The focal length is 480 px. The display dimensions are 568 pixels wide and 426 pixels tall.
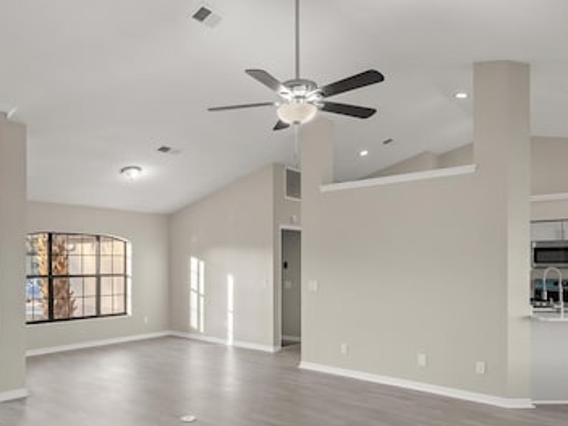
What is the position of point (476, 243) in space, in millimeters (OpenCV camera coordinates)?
(1976, 355, 5435)

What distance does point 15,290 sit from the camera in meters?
4.84

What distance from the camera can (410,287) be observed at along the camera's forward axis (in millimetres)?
5843

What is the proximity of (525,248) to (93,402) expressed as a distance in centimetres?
472

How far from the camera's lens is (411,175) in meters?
5.98

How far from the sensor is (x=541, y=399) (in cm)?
523

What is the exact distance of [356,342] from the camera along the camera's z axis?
6200 mm

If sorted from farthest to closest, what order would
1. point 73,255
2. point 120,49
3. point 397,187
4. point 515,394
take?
point 73,255 > point 397,187 > point 515,394 > point 120,49

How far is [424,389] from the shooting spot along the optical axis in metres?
5.57

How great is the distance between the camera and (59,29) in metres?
3.85

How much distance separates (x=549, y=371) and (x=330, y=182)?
3.29m

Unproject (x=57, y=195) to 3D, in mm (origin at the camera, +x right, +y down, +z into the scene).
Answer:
(-3603, -283, 7325)

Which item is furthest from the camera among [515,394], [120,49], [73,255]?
[73,255]

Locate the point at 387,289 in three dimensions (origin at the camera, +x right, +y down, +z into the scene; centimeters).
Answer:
(121, 94, 601)

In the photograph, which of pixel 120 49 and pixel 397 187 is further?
pixel 397 187

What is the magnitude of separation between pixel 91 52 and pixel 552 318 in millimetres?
5223

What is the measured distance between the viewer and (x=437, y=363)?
554cm

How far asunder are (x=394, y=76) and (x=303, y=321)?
3.29 m

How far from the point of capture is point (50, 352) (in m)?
7.18

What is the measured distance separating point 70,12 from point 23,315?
10.4 ft

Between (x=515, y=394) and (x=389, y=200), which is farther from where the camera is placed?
(x=389, y=200)

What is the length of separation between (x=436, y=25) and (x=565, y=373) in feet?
12.0

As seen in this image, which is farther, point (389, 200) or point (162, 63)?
point (389, 200)
